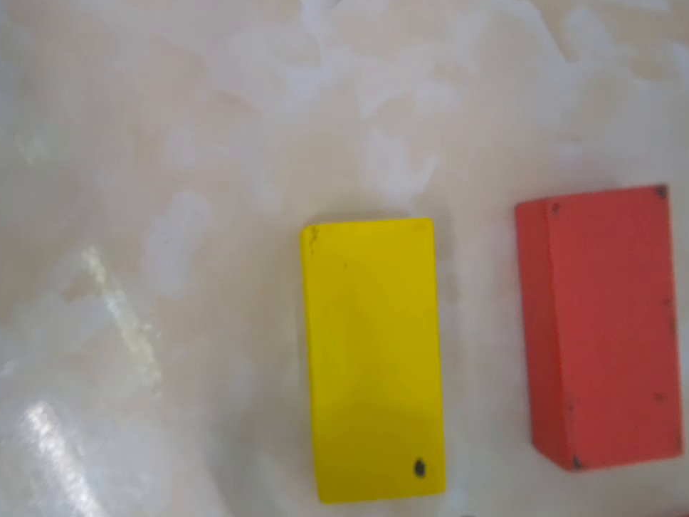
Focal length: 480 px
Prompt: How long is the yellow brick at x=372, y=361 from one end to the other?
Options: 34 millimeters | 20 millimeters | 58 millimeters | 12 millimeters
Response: 58 millimeters

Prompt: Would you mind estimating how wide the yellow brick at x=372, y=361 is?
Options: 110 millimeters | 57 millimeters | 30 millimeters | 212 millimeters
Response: 30 millimeters

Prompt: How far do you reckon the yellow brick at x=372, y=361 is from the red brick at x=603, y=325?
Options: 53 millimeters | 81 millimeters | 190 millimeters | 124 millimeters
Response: 53 millimeters

